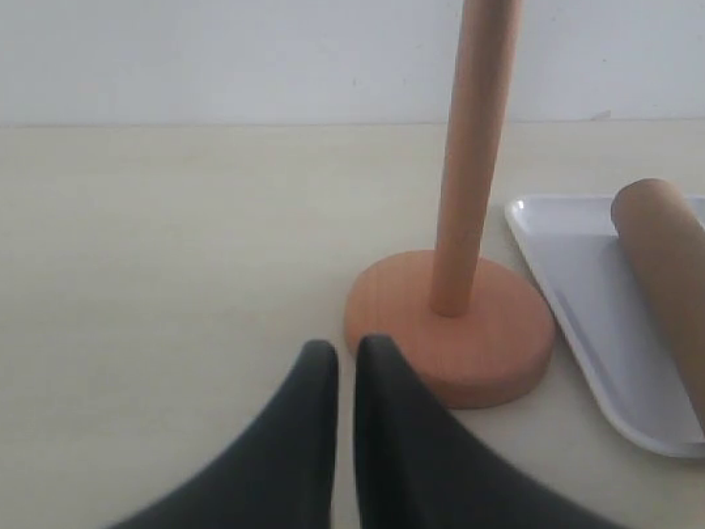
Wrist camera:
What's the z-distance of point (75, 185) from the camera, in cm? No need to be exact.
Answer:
~55 cm
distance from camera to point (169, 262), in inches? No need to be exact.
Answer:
~18 in
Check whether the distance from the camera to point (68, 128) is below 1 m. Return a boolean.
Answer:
true
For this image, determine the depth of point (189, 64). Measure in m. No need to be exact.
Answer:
~0.62 m
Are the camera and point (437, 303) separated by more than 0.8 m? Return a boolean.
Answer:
false
